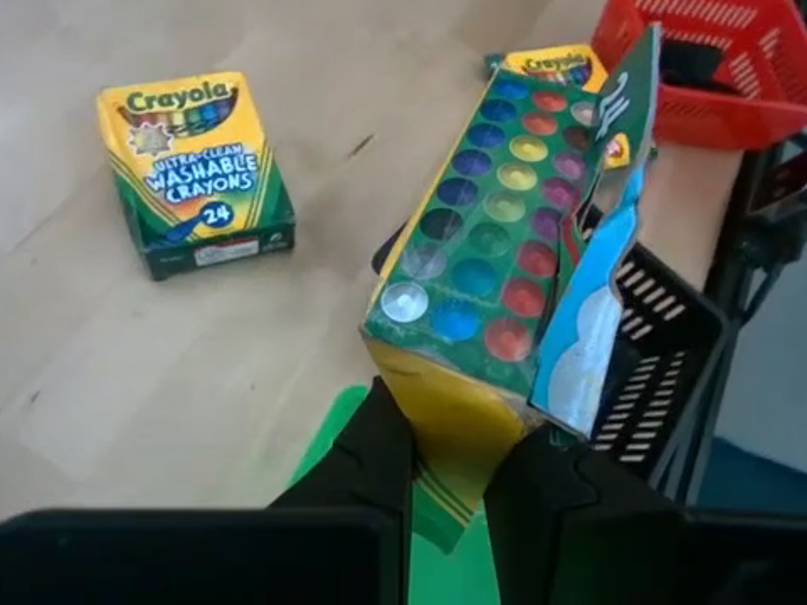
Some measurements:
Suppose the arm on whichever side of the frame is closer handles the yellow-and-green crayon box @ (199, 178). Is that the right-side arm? no
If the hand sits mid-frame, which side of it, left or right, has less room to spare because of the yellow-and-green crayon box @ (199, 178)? left
